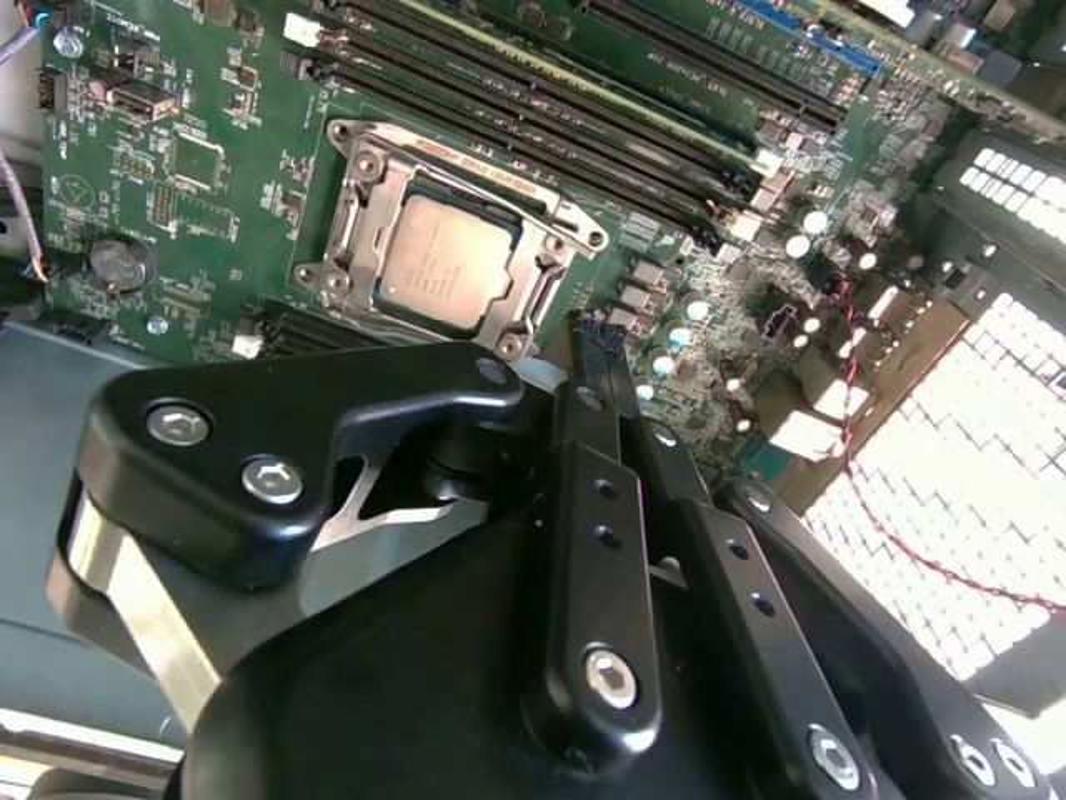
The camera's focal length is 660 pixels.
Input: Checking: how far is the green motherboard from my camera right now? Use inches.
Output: Looks like 8.6 inches.
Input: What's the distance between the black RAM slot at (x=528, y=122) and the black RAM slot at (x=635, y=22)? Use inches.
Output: Estimated: 1.7 inches.
